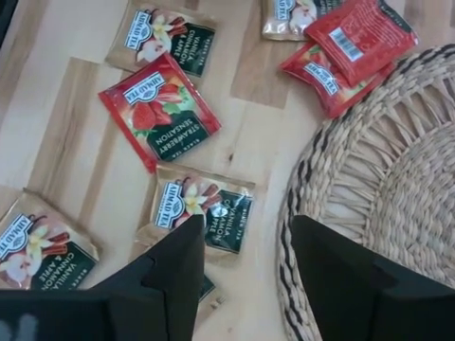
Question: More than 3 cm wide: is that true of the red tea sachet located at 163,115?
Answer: yes

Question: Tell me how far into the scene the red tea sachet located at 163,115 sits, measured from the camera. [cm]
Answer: 23.3 cm

